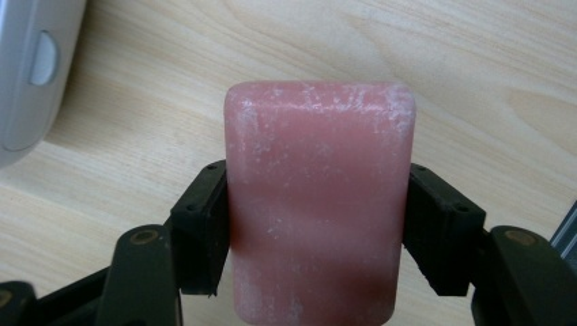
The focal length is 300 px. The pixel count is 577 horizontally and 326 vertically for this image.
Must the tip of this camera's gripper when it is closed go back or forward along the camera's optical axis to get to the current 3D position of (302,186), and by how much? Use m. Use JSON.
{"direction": "back", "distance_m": 0.035}

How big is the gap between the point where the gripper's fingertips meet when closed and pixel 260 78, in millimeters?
67

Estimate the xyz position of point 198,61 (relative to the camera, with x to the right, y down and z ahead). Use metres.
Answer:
(-0.046, -0.052, 0.151)

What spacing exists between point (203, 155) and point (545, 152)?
176 mm

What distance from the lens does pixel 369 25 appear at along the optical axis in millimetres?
142

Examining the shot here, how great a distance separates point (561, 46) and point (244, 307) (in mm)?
179

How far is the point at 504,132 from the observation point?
0.485 ft

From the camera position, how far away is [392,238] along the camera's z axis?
80 mm

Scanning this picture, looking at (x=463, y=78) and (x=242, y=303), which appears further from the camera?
(x=463, y=78)

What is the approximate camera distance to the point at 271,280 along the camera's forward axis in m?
0.083

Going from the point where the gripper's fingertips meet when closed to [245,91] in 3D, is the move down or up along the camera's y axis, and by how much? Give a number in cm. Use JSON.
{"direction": "up", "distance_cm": 2.4}

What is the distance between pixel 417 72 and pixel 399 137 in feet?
0.295

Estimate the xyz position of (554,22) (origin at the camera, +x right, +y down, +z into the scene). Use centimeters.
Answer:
(12.3, -6.5, 13.7)

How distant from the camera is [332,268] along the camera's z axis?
8.1cm

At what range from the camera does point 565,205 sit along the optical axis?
0.153 metres

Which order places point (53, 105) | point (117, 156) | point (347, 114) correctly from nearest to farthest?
point (347, 114) → point (53, 105) → point (117, 156)

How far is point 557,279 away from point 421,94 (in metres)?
0.109

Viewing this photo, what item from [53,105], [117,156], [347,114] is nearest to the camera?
[347,114]

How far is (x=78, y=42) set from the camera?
153 mm

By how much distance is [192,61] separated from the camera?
0.152 m

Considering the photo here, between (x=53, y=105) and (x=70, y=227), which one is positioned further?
(x=70, y=227)

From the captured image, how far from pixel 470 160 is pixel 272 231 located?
4.85 inches

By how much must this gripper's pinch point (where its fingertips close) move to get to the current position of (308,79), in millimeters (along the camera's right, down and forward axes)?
(1, -49, 37)

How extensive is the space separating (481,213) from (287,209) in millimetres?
46

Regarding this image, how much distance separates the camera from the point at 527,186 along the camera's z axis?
0.500 ft

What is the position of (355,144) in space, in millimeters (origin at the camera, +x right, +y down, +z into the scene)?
(17, -4, 73)

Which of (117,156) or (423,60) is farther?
(117,156)
